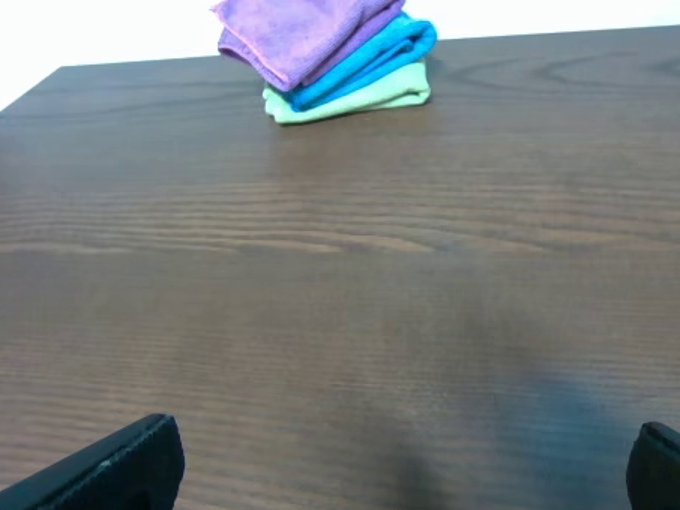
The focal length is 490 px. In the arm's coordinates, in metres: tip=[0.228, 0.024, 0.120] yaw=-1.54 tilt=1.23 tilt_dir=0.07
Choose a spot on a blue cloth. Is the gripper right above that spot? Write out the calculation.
Blue cloth: at (403, 42)
Where the gripper would land: below the picture
Error right in the picture ≈ -0.007 m
Error up in the picture ≈ 0.417 m
Picture right, in the arm's axes = (cos(yaw), sin(yaw)) = (cos(-1.54), sin(-1.54)) = (0.031, -1.000)
Picture up, in the arm's axes = (-sin(yaw), cos(yaw)) = (1.000, 0.031)
Move = error right · picture right + error up · picture up = -0.007 · (0.031, -1.000) + 0.417 · (1.000, 0.031) = (0.417, 0.020) m
Goal = tip + move = (0.228, 0.024) + (0.417, 0.020) = (0.645, 0.044) m
Length of the move = √(0.417² + 0.020²) = 0.417 m
Lined up (within 0.02 m)? 0.417 ≥ 0.02, so no
